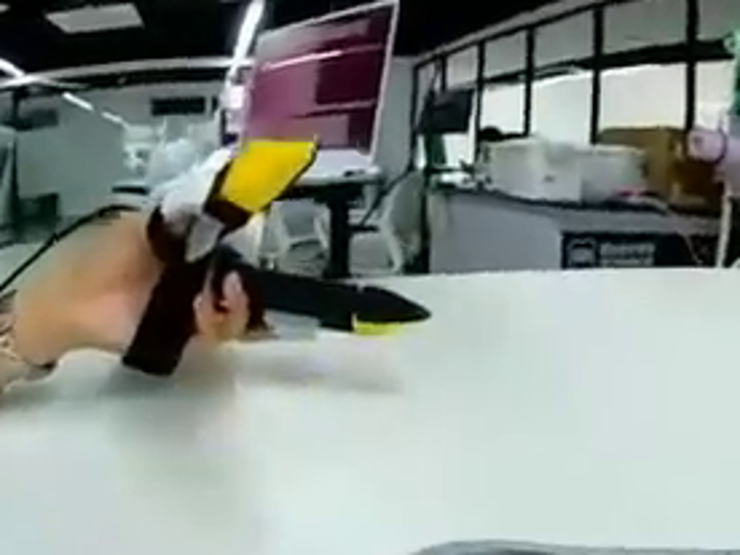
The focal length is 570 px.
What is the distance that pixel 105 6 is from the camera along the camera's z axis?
187.86 inches

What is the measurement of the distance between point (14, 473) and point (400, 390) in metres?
0.240

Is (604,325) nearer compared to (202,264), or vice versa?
(202,264)

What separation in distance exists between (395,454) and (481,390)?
0.330 feet

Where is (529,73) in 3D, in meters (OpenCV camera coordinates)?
(1.469, -1.993, 5.053)

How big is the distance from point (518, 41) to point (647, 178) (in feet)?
10.770

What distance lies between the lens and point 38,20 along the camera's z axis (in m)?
4.657

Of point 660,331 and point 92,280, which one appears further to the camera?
point 660,331

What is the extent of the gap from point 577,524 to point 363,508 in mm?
93

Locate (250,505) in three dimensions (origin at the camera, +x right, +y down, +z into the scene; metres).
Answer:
(-0.055, 0.098, 0.231)

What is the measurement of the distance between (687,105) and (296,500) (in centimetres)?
396.8

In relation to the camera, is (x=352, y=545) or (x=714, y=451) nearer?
(x=352, y=545)

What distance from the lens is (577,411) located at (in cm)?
32.2

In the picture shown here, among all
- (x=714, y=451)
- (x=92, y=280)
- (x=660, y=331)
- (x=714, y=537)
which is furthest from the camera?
(x=660, y=331)

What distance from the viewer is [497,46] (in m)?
5.509

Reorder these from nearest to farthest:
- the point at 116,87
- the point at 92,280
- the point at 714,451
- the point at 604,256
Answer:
1. the point at 714,451
2. the point at 92,280
3. the point at 604,256
4. the point at 116,87

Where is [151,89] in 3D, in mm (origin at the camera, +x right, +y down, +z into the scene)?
(-2804, -2401, 6550)

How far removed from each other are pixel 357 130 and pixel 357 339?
0.399 meters

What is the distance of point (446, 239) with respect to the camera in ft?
9.904

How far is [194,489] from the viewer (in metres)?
0.243

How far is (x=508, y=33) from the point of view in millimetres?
5300

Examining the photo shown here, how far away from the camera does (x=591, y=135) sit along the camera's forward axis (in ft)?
14.190

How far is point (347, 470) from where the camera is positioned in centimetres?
26.1
